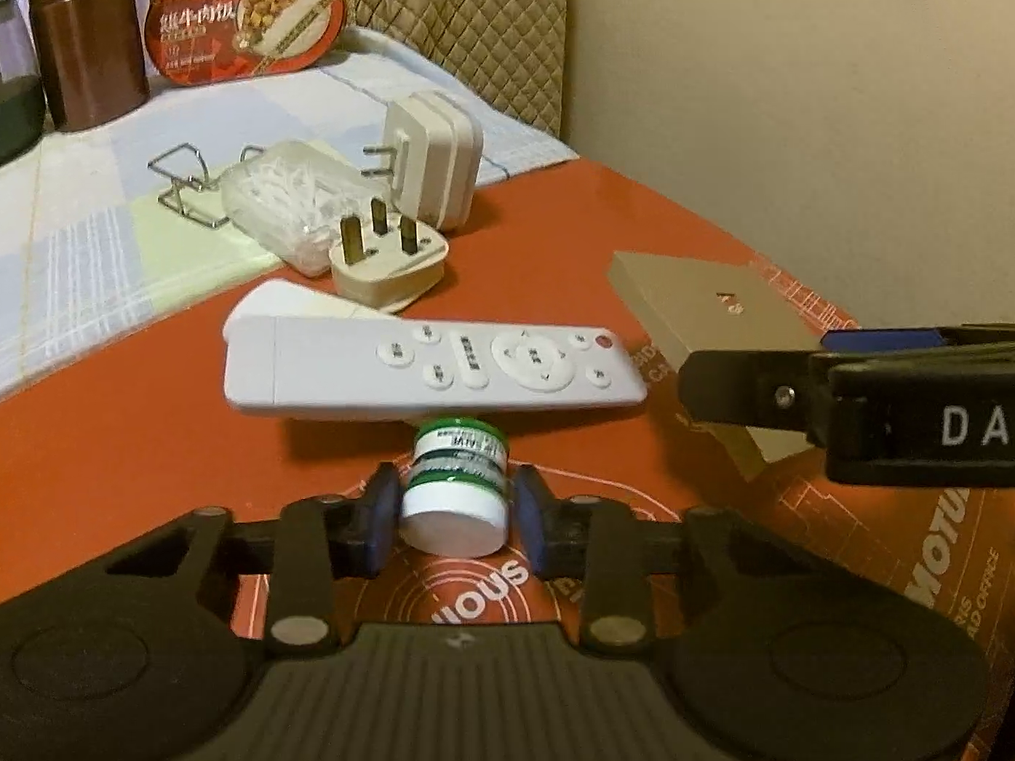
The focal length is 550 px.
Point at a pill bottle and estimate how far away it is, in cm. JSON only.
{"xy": [455, 509], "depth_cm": 14.1}
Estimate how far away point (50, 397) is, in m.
0.193
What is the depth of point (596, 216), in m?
0.312
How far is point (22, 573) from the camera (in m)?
0.135
